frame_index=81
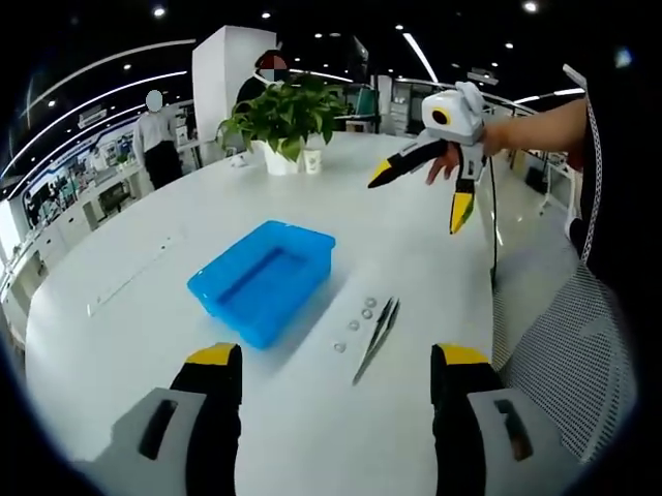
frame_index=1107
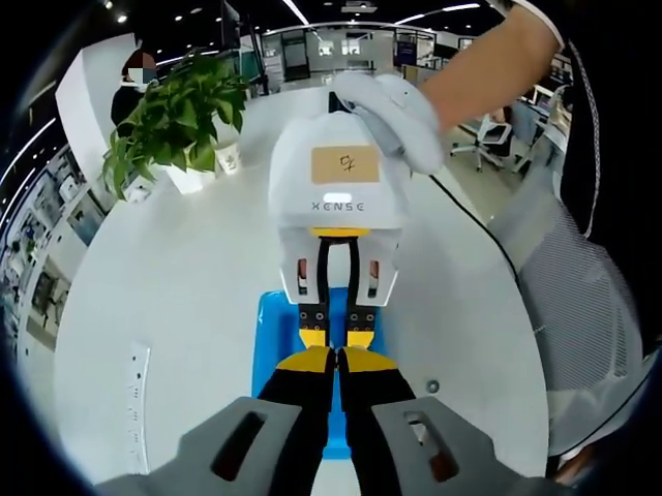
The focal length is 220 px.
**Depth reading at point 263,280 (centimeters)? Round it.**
The depth is 29 centimeters.

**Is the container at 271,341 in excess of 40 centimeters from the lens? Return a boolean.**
false

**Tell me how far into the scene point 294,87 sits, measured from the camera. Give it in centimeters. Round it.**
351 centimeters.

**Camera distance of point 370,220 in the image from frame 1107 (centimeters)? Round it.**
Roughly 9 centimeters from the viewpoint.

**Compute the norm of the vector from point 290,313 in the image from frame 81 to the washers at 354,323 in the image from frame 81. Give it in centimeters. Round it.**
I get 7 centimeters.

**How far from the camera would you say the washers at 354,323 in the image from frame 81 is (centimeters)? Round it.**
Somewhere near 24 centimeters.

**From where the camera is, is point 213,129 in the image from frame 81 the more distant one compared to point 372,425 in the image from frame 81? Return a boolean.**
true

